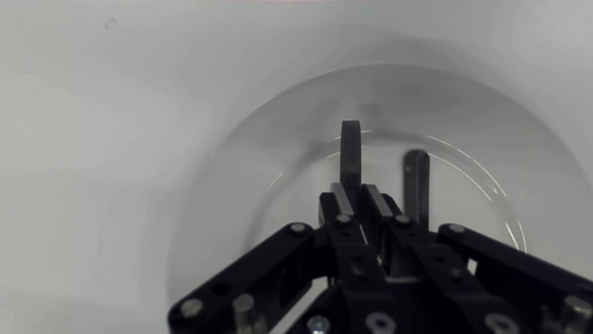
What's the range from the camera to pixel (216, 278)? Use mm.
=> about 92 millimetres
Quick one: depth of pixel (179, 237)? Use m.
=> about 0.178 metres
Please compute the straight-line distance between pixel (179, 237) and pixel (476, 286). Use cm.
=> about 14.7 centimetres
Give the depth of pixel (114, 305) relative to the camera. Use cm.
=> about 20.3 centimetres
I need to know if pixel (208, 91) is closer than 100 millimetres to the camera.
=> no
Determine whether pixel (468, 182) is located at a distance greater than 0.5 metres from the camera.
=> no
